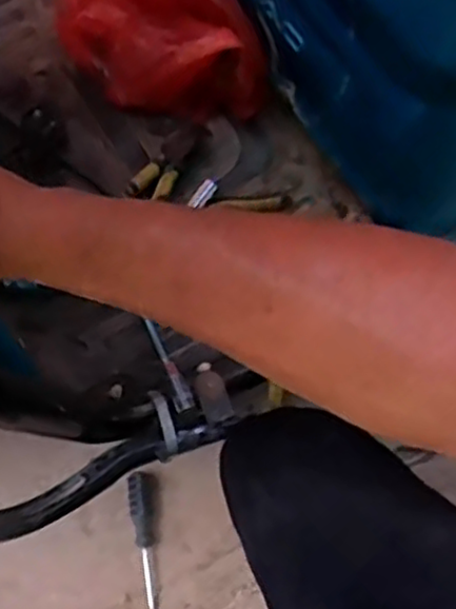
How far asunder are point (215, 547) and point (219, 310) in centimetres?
67.5

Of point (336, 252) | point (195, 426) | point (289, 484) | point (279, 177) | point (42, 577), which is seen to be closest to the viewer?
point (336, 252)

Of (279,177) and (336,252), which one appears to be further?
(279,177)

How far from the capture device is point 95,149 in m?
0.854

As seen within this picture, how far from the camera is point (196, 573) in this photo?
2.992 ft

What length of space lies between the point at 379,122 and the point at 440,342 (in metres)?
0.447

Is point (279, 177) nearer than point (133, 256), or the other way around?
point (133, 256)

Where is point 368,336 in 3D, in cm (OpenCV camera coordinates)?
(5.5, 1.3, 28.9)

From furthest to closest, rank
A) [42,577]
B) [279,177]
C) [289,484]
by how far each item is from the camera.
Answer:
1. [42,577]
2. [279,177]
3. [289,484]

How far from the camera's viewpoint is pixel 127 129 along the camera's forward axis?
865mm

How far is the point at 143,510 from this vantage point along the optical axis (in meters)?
0.924

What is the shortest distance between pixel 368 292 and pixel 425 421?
0.058 meters

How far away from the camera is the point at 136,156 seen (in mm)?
849

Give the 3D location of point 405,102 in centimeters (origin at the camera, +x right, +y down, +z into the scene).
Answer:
(15.0, -16.9, 63.5)

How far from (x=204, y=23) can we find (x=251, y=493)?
0.502 meters

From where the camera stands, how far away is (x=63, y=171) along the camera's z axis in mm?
833

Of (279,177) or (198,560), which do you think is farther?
(198,560)

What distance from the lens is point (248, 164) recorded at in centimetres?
84.2

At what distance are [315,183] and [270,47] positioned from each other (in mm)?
151

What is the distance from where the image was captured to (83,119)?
0.877 meters

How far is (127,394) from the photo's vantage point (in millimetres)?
711

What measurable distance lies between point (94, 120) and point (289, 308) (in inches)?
25.03

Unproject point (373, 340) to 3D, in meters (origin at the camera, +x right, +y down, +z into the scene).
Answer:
(0.057, 0.014, 0.288)
